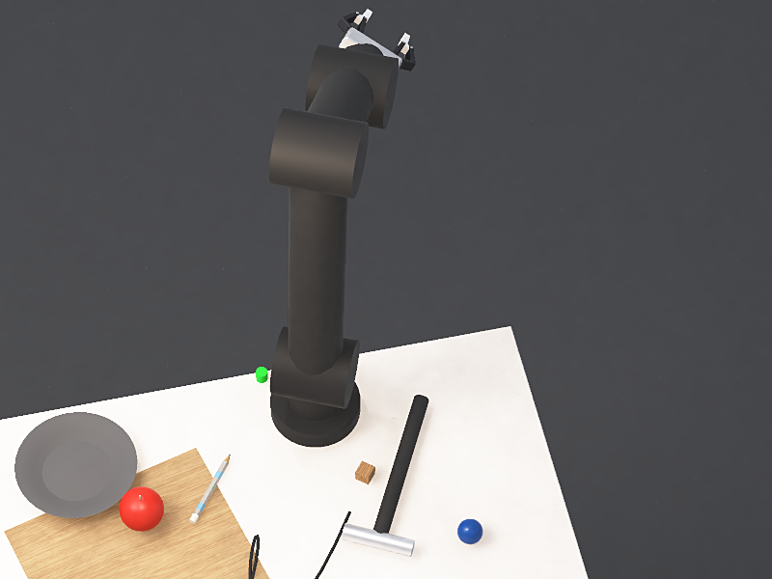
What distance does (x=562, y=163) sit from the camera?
5.550m

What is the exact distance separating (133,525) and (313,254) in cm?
54.6

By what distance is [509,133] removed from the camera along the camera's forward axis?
559.2 cm

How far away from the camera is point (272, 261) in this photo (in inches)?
212.40

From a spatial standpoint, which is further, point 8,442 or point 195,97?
point 195,97

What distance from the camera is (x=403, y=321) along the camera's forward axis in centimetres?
531.7

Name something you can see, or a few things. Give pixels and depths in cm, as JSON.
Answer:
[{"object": "block", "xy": [365, 472], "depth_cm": 405.0}, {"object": "hammer", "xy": [393, 491], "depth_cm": 402.9}]

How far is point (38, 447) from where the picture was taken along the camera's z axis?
407.6 cm

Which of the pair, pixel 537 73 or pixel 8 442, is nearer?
pixel 8 442

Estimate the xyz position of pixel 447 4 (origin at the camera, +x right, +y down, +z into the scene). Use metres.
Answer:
(0.136, -0.634, 5.792)

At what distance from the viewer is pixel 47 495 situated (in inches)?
158.82

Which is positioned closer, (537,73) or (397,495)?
(397,495)

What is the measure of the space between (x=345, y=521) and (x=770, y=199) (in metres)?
1.810

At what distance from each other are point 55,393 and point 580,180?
1.203 meters

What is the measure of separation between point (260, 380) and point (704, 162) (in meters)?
1.706

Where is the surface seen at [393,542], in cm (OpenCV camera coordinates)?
(1.1, 38.7, 397.9)

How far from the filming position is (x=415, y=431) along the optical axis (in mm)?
4093

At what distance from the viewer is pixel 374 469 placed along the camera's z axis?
159.94 inches
